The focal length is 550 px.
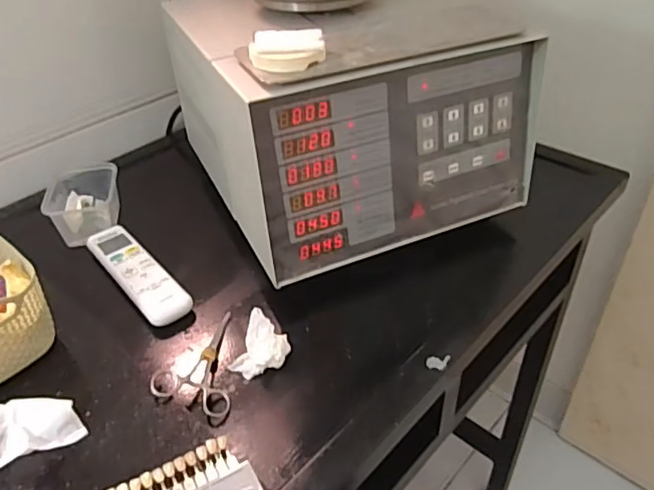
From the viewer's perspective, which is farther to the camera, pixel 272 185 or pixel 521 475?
pixel 521 475

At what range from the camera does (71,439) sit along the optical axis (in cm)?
43.9

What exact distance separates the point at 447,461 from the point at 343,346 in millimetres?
723

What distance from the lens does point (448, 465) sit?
1.129m

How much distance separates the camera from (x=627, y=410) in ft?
3.526

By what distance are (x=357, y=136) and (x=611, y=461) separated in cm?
100.2

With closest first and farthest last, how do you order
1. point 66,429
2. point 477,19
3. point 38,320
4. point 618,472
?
point 66,429 → point 38,320 → point 477,19 → point 618,472

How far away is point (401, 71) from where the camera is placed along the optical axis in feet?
1.698

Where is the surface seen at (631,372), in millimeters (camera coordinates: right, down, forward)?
(576, 240, 1040)

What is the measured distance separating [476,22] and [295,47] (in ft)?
0.663

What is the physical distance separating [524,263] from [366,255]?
0.795 ft

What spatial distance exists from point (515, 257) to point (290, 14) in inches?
15.94

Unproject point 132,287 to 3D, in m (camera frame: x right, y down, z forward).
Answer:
(-0.204, 0.044, 0.578)

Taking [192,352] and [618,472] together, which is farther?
[618,472]

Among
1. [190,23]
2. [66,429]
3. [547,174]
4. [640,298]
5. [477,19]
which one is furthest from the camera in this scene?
[640,298]

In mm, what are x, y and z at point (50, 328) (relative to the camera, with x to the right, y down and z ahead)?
(-259, 79, 516)

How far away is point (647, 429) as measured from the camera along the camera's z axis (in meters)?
1.060

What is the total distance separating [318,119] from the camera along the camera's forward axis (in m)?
0.507

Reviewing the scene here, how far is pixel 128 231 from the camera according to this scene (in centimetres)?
66.5

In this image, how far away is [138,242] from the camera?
643mm

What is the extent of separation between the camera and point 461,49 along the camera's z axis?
1.758 ft

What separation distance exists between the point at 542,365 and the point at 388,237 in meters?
0.423

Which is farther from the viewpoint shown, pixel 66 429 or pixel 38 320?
pixel 38 320
